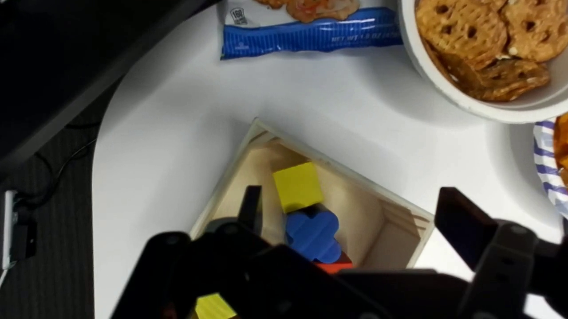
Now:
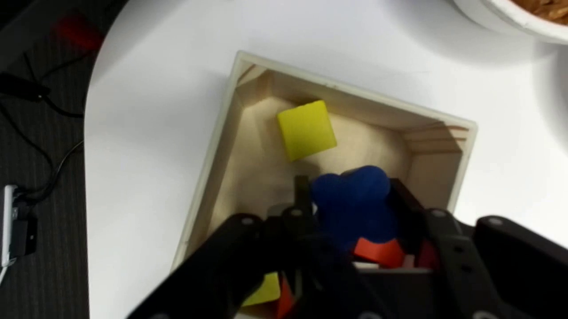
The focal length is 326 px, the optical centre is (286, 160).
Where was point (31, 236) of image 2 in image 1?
[31, 240]
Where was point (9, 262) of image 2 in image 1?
[10, 265]
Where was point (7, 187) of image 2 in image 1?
[7, 192]
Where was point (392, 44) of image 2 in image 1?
[370, 108]
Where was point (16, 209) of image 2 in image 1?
[16, 213]
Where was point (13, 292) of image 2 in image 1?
[13, 294]
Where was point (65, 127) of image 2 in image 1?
[64, 134]
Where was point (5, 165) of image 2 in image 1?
[5, 171]
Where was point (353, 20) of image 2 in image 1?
[338, 87]
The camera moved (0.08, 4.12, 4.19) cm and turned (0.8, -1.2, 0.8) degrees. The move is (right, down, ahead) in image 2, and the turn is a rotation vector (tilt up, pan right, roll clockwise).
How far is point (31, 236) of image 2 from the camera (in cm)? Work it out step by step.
In image 1: (31, 240)
Lens distortion: small
Without the rotation = (31, 240) rotated by (-0.8, 1.2, -0.8) degrees = (42, 247)
Parallax in x = 42 - 31 = 11 px
Pixels from centre = 42 - 286 = -244 px
Depth = (focal length × move right - pixels from centre × move ahead) / parallax = (326 × 0.08 - (-244) × 4.19) / 11 = (26.08 - (-1022.36)) / 11 = 1048.44 / 11 = 95.3 cm
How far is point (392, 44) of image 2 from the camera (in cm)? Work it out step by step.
In image 1: (370, 108)
Lens distortion: small
Without the rotation = (370, 108) rotated by (-0.8, 1.2, -0.8) degrees = (376, 111)
Parallax in y = 111 - 44 = 67 px
Pixels from centre = 111 - 160 = -49 px
Depth = (focal length × move down - pixels from centre × move ahead) / parallax = (326 × 4.12 - (-49) × 4.19) / 67 = (1343.12 - (-205.31)) / 67 = 1548.43 / 67 = 23.1 cm
